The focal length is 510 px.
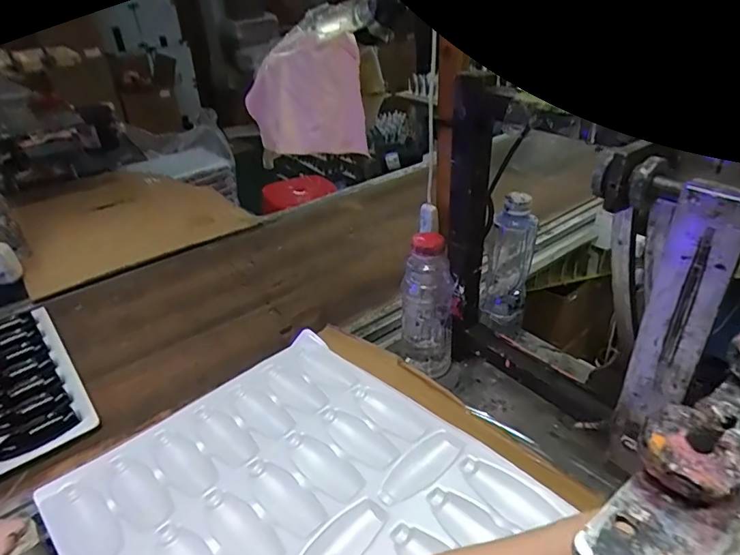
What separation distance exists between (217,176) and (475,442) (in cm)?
194.4

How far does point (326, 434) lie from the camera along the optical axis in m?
0.590

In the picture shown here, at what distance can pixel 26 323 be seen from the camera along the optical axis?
868mm

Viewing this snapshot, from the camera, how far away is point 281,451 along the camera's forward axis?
0.572 metres

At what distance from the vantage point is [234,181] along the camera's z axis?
2246 mm

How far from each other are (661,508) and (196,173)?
224.3 centimetres

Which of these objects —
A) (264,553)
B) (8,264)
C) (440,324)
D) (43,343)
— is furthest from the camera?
(8,264)

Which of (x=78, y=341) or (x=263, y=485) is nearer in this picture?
(x=263, y=485)

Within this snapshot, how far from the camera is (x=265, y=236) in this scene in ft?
3.763

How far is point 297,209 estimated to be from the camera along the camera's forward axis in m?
1.225

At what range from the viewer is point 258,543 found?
1.562 feet

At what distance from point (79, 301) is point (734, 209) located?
0.996 meters

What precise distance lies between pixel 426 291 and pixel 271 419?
9.54 inches

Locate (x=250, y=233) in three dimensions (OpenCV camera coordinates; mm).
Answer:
(-273, -101, 1169)

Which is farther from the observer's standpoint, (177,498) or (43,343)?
(43,343)

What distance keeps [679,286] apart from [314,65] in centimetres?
39.9

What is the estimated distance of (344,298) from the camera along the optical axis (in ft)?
3.112

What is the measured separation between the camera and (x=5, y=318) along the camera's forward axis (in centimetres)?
88.9

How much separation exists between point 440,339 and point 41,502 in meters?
0.476

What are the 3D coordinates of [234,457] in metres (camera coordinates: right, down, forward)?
(-0.149, 0.198, 0.563)

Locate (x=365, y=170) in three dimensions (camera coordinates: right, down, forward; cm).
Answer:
(-1.3, -35.4, 168.4)

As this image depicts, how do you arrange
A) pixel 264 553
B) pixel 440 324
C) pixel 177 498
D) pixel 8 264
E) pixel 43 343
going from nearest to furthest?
pixel 264 553 < pixel 177 498 < pixel 440 324 < pixel 43 343 < pixel 8 264
